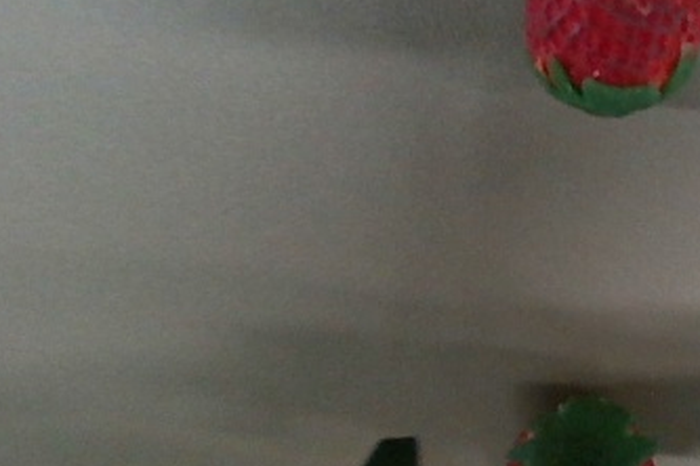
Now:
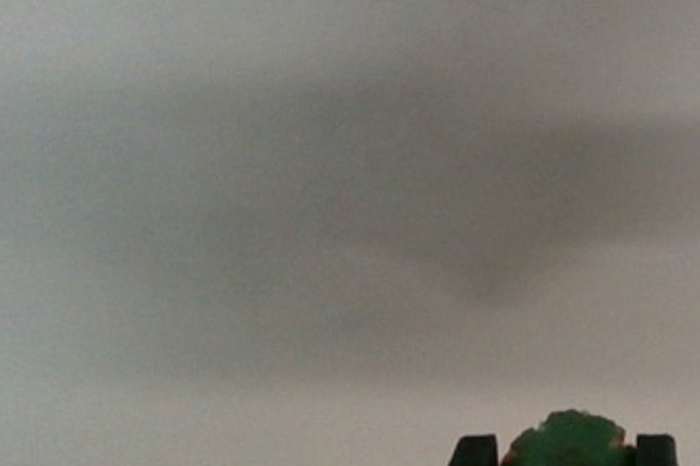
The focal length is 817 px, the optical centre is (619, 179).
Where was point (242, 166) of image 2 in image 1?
out of view
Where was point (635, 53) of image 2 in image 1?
[284, 244]
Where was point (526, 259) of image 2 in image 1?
out of view
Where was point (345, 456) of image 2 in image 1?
out of view
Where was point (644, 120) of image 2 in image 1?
[294, 331]
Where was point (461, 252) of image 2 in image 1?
out of view
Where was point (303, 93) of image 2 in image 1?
out of view
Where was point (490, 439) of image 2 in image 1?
on the gripper
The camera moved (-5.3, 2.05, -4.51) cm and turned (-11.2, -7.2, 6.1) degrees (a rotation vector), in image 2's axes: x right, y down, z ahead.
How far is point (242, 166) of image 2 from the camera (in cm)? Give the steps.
In image 1: out of view, so can't triangulate
Estimated depth: about 25.6 cm
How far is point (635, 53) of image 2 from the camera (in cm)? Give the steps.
In image 1: (284, 244)
Lens distortion: small
Corrected for the turn = (284, 244) rotated by (11.2, 7.2, -6.1) degrees = (399, 113)
Disparity in x = 399 - 635 = -236 px
Pixels from centre = 399 - 619 = -220 px
Depth = (focal length * move right - pixels from centre * move ahead) / disparity = (817 * (-5.3) - (-220) * (-4.51)) / (-236) = (-4330.1 - 992.2) / (-236) = -5322.3 / (-236) = 22.6 cm
